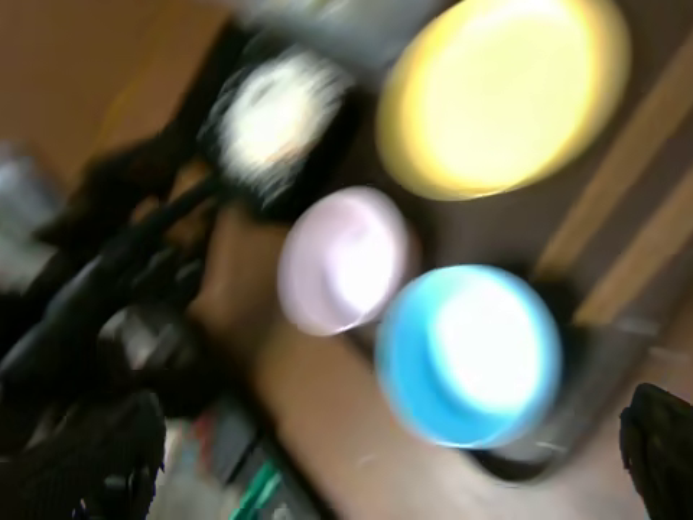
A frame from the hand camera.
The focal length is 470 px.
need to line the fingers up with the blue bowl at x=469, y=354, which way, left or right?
right
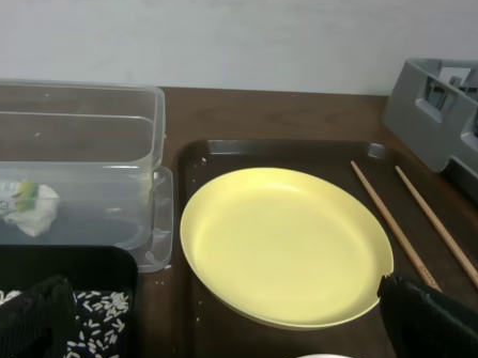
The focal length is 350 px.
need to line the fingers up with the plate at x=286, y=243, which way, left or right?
right
